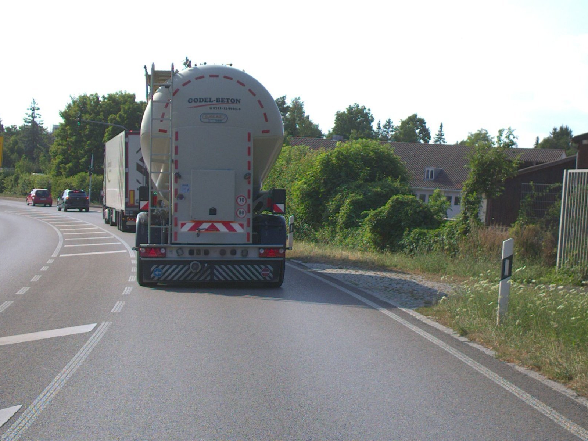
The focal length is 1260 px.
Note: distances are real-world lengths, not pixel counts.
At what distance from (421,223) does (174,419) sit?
26.6m

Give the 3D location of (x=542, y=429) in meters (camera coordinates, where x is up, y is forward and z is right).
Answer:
(-1.41, 8.59, 1.70)

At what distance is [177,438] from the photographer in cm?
803

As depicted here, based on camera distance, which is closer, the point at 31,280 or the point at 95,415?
the point at 95,415

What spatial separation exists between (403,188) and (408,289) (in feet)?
61.5

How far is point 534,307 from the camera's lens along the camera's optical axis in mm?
14408

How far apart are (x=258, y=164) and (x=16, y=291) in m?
4.46

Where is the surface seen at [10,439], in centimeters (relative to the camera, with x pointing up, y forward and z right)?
(-136, 786, -177)

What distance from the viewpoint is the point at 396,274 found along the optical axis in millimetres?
26707

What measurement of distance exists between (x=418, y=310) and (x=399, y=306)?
0.80 m

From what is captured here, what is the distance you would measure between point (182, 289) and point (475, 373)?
992 cm

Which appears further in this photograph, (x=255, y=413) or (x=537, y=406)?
(x=537, y=406)

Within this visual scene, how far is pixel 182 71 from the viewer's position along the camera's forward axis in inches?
835

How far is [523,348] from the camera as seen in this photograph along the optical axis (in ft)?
40.9

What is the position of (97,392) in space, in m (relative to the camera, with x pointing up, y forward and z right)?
(-1.33, 9.80, -1.53)

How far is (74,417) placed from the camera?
8.72 metres

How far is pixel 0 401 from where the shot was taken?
9.45 m

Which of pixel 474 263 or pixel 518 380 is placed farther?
pixel 474 263

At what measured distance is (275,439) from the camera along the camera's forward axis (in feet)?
26.1

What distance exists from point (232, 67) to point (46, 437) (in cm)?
1393

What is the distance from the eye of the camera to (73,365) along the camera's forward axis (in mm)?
11341

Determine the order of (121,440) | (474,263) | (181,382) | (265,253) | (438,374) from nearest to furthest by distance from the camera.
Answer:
1. (121,440)
2. (181,382)
3. (438,374)
4. (265,253)
5. (474,263)

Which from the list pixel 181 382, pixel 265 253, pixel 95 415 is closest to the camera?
pixel 95 415
